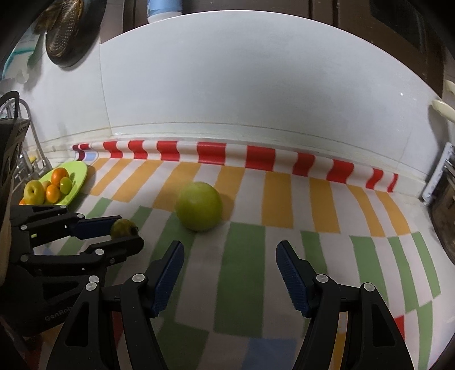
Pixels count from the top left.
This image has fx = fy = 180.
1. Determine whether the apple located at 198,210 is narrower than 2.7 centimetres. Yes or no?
No
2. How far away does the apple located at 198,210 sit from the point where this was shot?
16.1 centimetres
